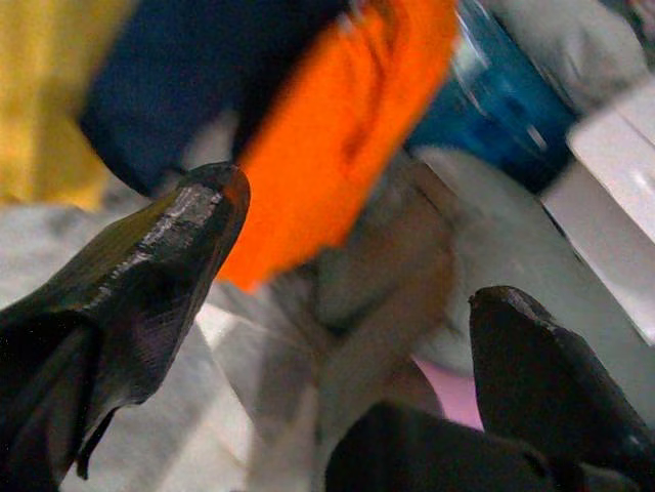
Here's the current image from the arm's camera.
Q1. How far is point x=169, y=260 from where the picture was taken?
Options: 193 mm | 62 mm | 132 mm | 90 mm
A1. 62 mm

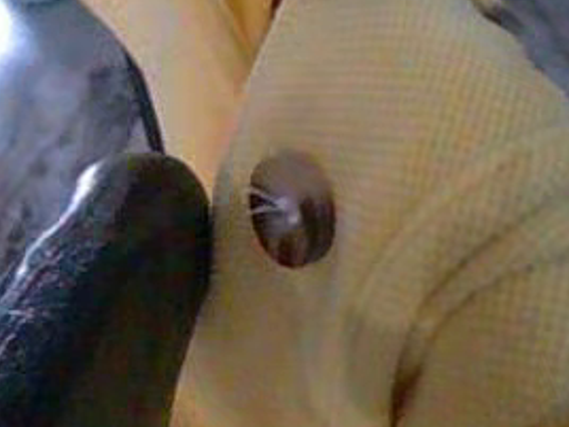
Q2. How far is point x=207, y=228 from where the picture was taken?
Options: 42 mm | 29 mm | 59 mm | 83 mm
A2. 83 mm

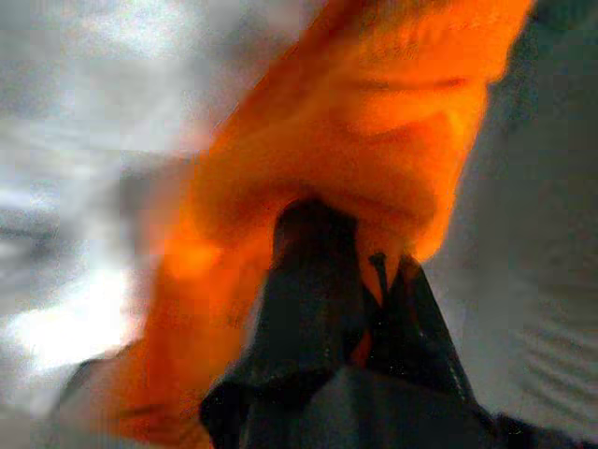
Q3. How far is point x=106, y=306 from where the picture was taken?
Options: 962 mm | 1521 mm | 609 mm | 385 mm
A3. 609 mm

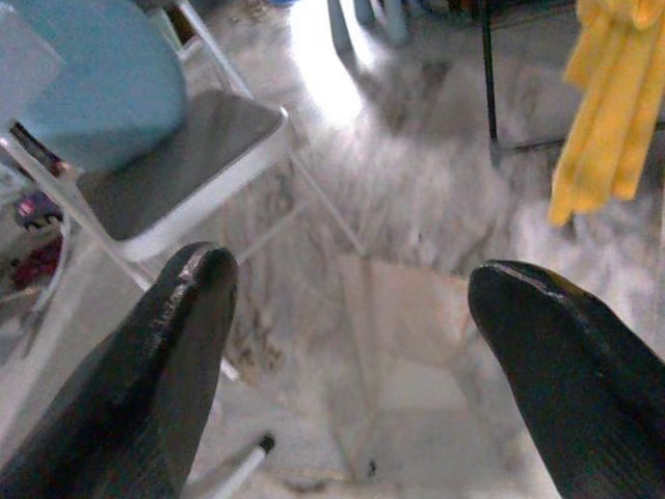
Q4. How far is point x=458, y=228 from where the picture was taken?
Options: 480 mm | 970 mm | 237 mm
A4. 970 mm

